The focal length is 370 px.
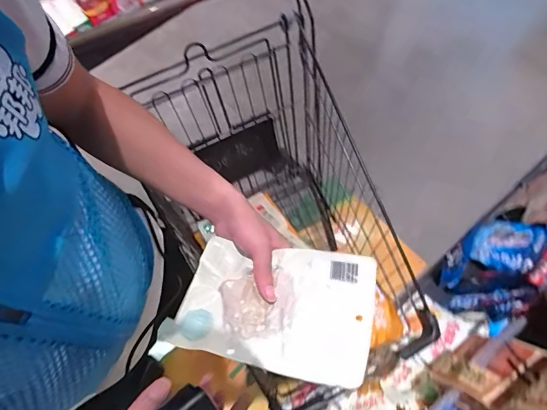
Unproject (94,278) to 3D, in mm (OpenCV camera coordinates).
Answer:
(-155, 64, 317)

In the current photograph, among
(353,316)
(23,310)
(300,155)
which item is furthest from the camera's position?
(300,155)

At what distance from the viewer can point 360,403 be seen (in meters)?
0.99

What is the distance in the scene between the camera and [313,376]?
0.36 metres

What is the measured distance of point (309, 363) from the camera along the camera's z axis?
1.206 ft

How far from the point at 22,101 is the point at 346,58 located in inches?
65.29

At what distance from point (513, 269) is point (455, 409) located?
55.3 cm

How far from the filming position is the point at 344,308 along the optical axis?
390 mm

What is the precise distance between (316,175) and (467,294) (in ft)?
1.90

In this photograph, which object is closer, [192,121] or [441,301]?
[192,121]

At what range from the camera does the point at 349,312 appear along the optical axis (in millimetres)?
386

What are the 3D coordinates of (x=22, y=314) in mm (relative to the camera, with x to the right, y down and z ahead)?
(-176, 77, 256)

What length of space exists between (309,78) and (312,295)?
52.3cm

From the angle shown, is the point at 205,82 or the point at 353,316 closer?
the point at 353,316

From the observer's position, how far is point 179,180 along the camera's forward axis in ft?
1.45

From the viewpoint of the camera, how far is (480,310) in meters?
1.02

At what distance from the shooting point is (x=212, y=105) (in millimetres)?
743

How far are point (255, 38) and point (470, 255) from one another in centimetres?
94.3

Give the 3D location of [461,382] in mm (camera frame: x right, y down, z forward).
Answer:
(336, 318, 653)

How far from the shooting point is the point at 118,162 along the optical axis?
45.0cm

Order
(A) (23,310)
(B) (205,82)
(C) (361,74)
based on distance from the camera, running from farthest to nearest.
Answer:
1. (C) (361,74)
2. (B) (205,82)
3. (A) (23,310)

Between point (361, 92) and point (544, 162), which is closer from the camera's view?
point (544, 162)

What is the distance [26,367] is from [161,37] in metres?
1.71
